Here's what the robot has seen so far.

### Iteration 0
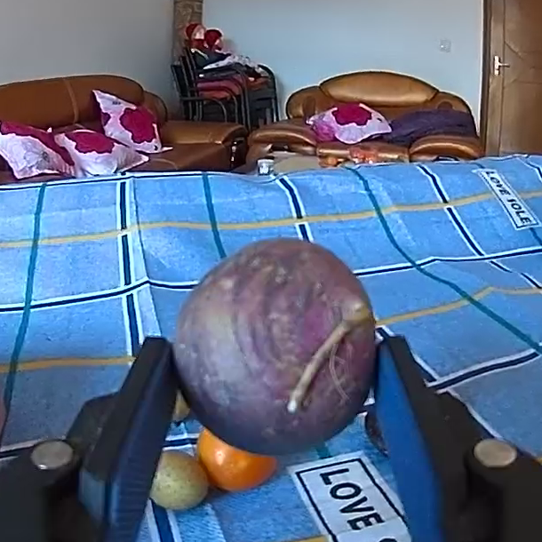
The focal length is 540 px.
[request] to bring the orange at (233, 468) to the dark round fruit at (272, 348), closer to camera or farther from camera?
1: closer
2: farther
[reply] 1
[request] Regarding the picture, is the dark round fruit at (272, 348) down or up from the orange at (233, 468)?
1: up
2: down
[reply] 1
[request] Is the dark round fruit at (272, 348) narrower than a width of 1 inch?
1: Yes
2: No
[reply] 2

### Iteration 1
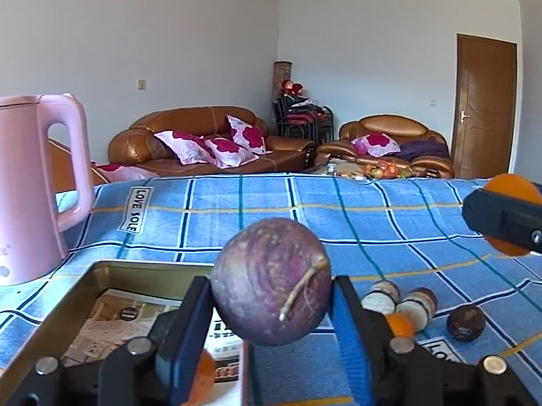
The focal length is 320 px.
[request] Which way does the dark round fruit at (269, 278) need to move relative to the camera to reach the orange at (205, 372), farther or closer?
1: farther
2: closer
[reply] 1
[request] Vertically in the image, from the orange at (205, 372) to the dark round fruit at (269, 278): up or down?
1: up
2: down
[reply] 1
